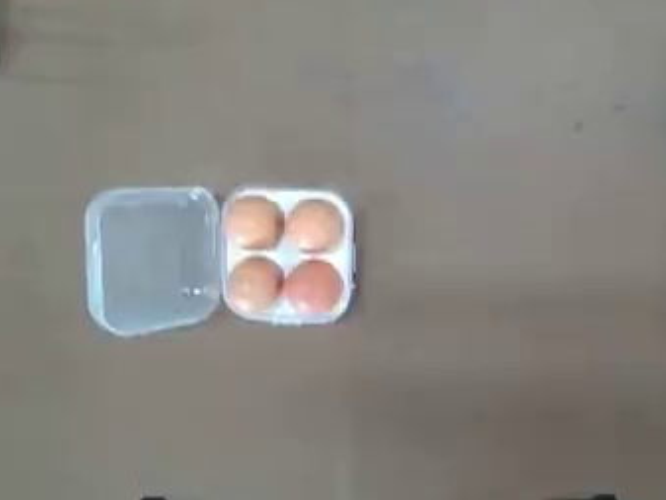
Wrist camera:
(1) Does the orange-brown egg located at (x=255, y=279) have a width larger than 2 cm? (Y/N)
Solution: Y.
